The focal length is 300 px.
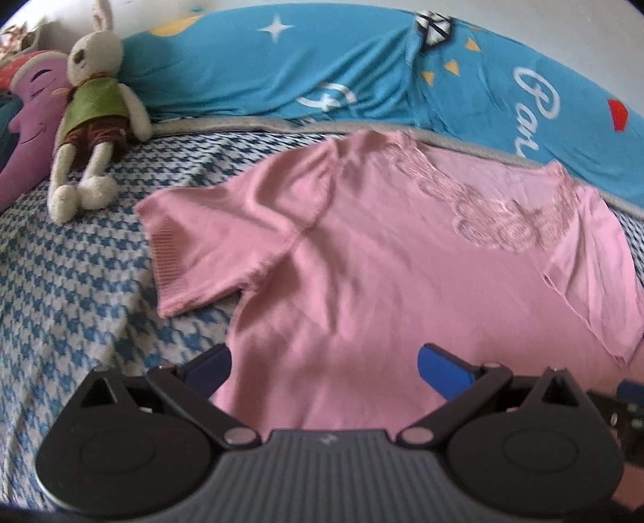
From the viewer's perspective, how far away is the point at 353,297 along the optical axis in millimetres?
197

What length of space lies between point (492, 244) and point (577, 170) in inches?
11.21

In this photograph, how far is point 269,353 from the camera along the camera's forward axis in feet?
0.565

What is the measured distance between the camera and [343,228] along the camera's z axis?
0.765 ft

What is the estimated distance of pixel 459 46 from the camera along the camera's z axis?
27.8cm

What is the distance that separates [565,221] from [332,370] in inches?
11.56

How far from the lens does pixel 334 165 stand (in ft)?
0.894

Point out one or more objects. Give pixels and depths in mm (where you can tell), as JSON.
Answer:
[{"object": "stuffed rabbit", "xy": [96, 117], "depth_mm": 268}, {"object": "purple moon cushion", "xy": [31, 120]}, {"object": "blue quilt", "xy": [281, 68], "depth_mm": 328}]

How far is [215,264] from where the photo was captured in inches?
8.32

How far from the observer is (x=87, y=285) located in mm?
203

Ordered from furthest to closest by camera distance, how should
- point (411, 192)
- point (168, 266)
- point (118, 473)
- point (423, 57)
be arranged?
point (423, 57) → point (411, 192) → point (168, 266) → point (118, 473)

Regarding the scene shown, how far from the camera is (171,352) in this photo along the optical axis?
0.571 ft

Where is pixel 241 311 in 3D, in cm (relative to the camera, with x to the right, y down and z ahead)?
(-5.4, 2.4, 18.6)

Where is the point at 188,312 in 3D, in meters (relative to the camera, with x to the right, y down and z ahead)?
(-0.095, 0.027, 0.193)

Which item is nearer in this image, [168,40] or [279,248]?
[279,248]

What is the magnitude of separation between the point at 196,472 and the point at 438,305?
18.2cm

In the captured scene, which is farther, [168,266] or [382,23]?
[382,23]

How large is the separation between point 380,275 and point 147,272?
0.172m
